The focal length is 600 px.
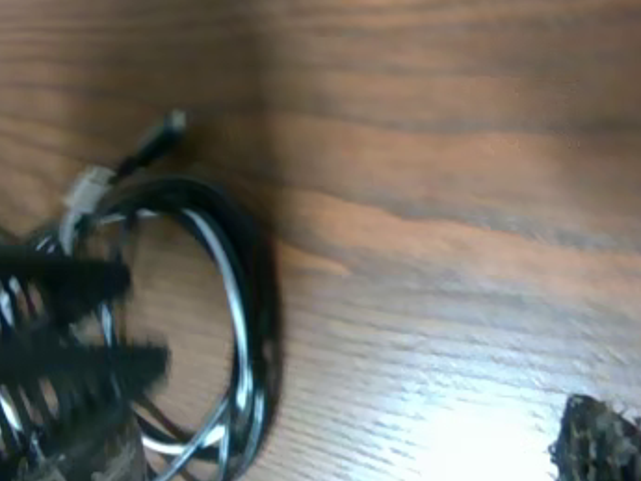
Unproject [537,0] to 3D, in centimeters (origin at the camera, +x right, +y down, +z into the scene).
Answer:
(5.8, -6.4, 16.0)

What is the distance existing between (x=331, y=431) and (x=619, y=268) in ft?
0.346

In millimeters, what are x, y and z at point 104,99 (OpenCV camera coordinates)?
(-92, -60, 260)

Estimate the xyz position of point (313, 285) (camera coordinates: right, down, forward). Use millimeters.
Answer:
(-2, 15, 204)

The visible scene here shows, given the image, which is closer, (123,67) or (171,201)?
(171,201)

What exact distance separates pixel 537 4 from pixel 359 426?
5.38 inches

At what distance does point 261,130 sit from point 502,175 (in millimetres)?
88

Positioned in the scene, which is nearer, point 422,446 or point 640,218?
point 640,218

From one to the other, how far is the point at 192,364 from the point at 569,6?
17.9cm

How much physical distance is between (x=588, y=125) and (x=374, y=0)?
76mm

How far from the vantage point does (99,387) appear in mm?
164

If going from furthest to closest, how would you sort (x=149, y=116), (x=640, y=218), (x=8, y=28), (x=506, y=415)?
(x=8, y=28)
(x=149, y=116)
(x=506, y=415)
(x=640, y=218)

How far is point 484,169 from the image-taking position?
17.0cm

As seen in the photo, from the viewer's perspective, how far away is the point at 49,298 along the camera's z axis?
0.623 ft

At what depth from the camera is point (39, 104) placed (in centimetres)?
28.7

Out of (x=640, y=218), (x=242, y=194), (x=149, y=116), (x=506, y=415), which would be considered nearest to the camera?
(x=640, y=218)

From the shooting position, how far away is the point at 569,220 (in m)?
0.157

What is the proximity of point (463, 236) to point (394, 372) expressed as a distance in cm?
4.8

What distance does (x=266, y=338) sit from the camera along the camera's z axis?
0.213 meters

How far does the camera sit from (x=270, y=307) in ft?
0.703

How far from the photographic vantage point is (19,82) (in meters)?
0.295

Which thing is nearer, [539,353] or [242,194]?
[539,353]

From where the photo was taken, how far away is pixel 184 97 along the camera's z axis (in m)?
0.234
